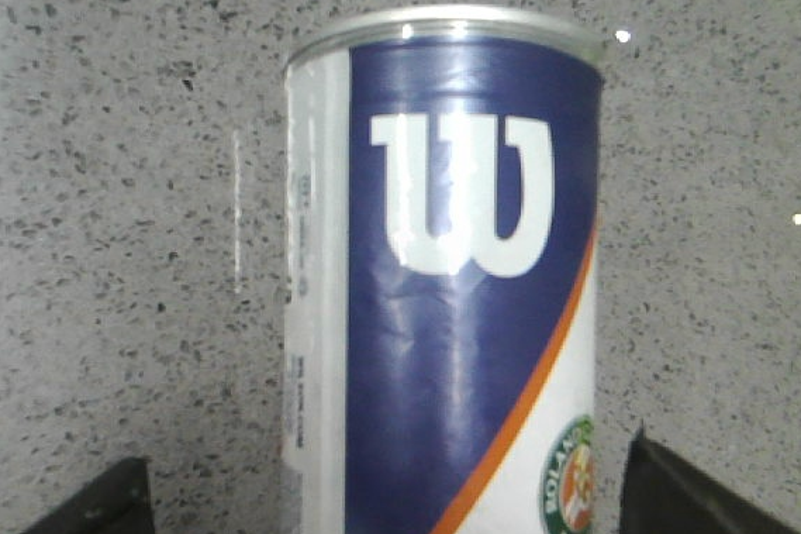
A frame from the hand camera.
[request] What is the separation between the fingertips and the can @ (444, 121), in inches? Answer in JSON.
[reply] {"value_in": 2.6}
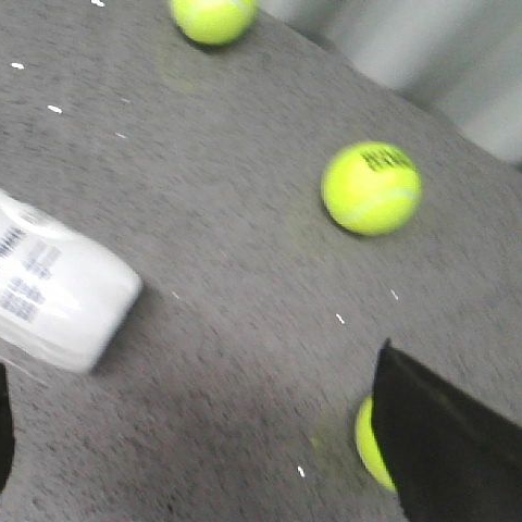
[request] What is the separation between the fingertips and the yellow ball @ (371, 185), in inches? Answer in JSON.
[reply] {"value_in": 11.8}
